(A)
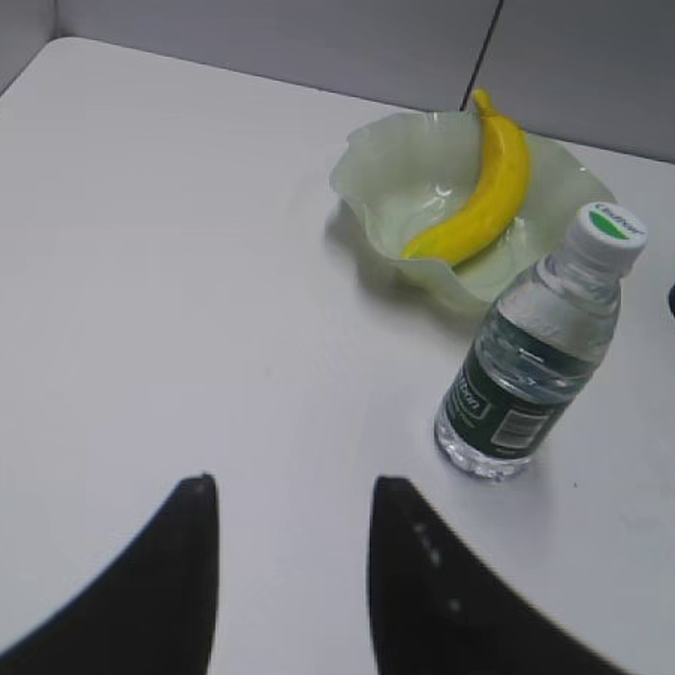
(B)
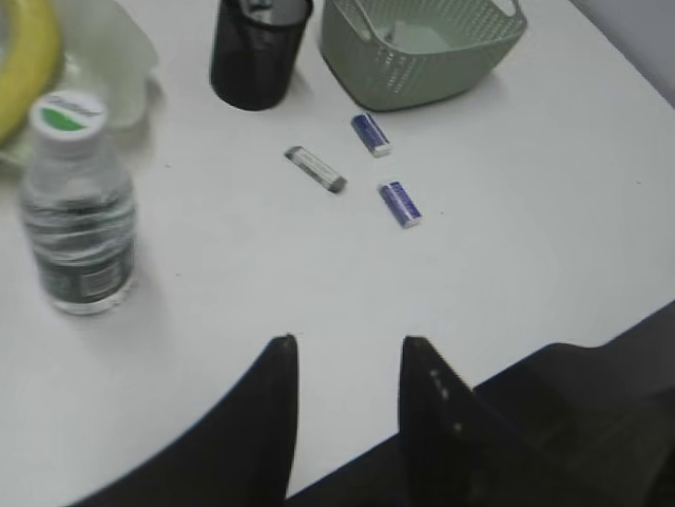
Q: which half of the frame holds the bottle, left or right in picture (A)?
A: Right.
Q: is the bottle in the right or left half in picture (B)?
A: Left.
